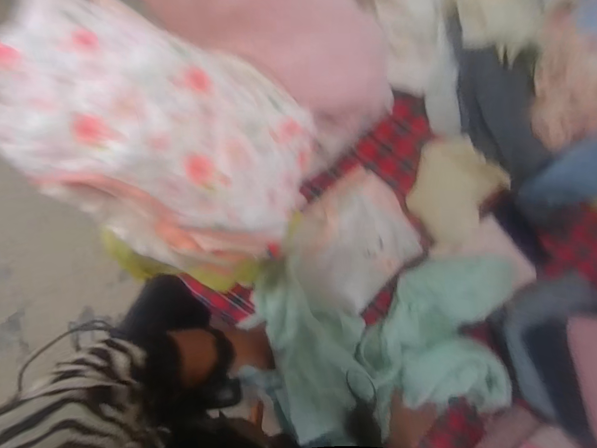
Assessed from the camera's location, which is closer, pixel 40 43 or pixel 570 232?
pixel 40 43

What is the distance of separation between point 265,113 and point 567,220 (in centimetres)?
66.2

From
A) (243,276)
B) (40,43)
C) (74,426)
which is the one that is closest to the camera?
(74,426)

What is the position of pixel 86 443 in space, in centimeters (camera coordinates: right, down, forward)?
(-13.6, 14.0, 20.8)

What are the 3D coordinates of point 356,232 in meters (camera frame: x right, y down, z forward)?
(0.101, 0.014, 0.567)

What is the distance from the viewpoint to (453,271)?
0.519 m

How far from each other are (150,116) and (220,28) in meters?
0.193

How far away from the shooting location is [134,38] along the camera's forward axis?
1.109 ft

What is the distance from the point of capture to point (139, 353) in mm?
348

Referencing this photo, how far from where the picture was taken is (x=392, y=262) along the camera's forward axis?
1.907 feet

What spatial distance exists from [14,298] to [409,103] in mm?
1267

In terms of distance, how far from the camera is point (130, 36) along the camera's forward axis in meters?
0.338

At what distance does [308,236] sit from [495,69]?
0.423 m

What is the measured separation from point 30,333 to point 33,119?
1.039m

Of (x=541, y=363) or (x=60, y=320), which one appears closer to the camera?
(x=541, y=363)

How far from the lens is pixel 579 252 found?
683 mm

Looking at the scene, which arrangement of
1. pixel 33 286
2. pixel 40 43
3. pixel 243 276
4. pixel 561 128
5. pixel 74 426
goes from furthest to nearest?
pixel 33 286, pixel 561 128, pixel 243 276, pixel 40 43, pixel 74 426

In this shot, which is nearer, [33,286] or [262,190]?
[262,190]

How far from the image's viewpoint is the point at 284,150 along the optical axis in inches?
14.74

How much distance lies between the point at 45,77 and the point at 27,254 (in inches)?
38.65

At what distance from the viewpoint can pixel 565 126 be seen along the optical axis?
0.629 meters

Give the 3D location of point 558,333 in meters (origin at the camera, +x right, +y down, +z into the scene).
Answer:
(0.422, 0.178, 0.534)

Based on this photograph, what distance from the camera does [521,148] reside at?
58.0cm
